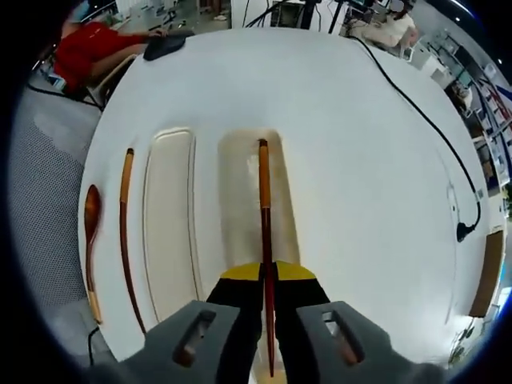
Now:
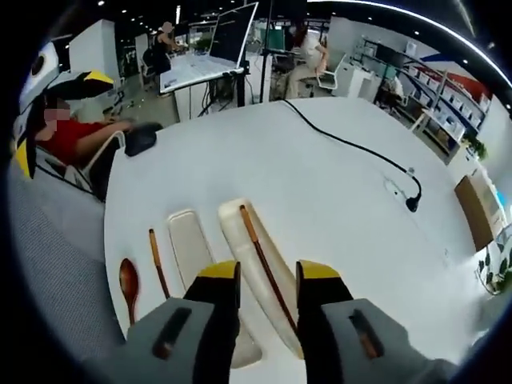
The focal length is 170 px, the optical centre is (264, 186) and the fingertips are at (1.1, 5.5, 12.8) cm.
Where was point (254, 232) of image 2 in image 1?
[269, 183]
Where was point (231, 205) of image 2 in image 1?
[248, 136]
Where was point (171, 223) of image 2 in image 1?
[156, 143]
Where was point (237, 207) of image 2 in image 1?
[255, 141]
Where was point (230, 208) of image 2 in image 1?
[245, 140]
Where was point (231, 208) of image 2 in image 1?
[246, 140]
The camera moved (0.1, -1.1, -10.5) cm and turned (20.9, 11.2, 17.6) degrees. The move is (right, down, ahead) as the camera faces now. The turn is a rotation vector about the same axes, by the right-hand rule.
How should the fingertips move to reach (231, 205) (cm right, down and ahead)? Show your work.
Same point in image 1: (248, 136)
Lens distortion: small
With the camera's turn undone = (248, 136) rotated by (-20.9, -11.2, -17.6) degrees = (209, 210)
Disparity in x = 209 - 231 = -22 px
Pixels from centre = 209 - 264 = -55 px
Depth = (focal length * move right - pixels from centre * move ahead) / disparity = (170 * 0.1 - (-55) * (-10.5)) / (-22) = (17 - 577.5) / (-22) = -560.5 / (-22) = 25.5 cm
Right of the camera ~ -5.1 cm
Down from the camera ~ 2.9 cm
From the fingertips = (right, down, depth) - fingertips = (-5.1, 2.9, 25.5) - (1.1, 5.5, 12.8) = (-6.2, -2.6, 12.7) cm
Between the fingers? no
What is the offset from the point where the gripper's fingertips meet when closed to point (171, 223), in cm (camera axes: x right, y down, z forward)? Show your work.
Same point in image 1: (156, 143)
Lens distortion: large, but it mostly cancels out here
With the camera's turn undone = (156, 143) rotated by (-20.9, -11.2, -17.6) degrees = (101, 250)
Disparity in x = 101 - 171 = -70 px
Pixels from centre = 101 - 264 = -163 px
Depth = (focal length * move right - pixels from centre * move ahead) / disparity = (170 * 0.1 - (-163) * (-10.5)) / (-70) = (17 - 1711.5) / (-70) = -1694.5 / (-70) = 24.2 cm
Right of the camera ~ -15.3 cm
Down from the camera ~ 6.0 cm
From the fingertips = (right, down, depth) - fingertips = (-15.3, 6.0, 24.2) - (1.1, 5.5, 12.8) = (-16.4, 0.5, 11.4) cm
Between the fingers? no
